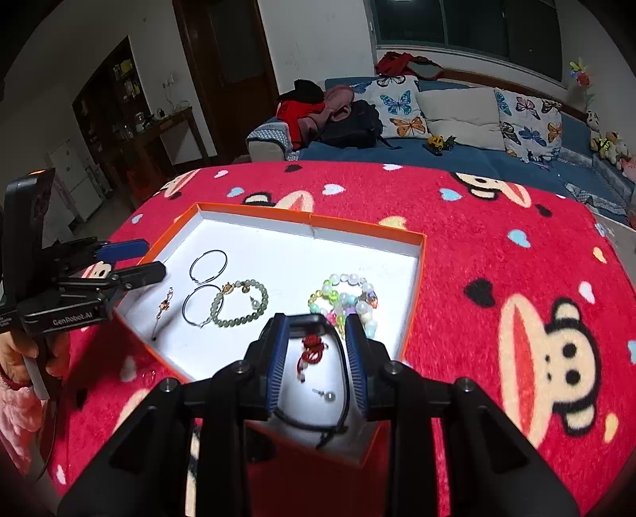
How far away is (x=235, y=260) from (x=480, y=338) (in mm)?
252

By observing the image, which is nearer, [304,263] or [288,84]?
[304,263]

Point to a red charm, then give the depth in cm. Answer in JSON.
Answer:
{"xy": [312, 350], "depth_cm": 17.1}

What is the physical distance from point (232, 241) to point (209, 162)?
258.4 centimetres

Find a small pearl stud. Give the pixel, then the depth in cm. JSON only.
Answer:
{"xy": [329, 395], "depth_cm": 15.1}

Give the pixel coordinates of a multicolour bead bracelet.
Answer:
(344,300)

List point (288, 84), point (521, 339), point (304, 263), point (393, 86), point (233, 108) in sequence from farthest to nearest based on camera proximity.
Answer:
point (233, 108), point (288, 84), point (393, 86), point (304, 263), point (521, 339)

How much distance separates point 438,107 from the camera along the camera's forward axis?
3.902ft

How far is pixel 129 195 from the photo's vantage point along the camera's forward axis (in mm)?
2107

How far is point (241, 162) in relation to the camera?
2.27 metres

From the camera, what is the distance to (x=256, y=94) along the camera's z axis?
1809 millimetres

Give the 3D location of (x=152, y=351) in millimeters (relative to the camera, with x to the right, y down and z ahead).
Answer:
(-139, 77, 158)

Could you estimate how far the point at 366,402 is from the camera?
0.221ft

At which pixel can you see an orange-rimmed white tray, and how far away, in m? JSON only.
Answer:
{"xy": [310, 220], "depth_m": 0.248}

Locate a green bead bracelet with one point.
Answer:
(239, 304)

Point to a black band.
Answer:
(310, 422)

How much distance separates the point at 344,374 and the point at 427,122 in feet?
5.32

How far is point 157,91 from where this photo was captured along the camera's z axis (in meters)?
1.76

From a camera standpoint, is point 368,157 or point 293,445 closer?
point 293,445

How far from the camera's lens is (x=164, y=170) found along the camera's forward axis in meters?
2.46

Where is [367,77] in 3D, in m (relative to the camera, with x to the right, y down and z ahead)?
(0.341, -1.278, 1.340)

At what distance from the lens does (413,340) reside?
174 mm

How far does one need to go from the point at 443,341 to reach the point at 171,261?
0.32 m
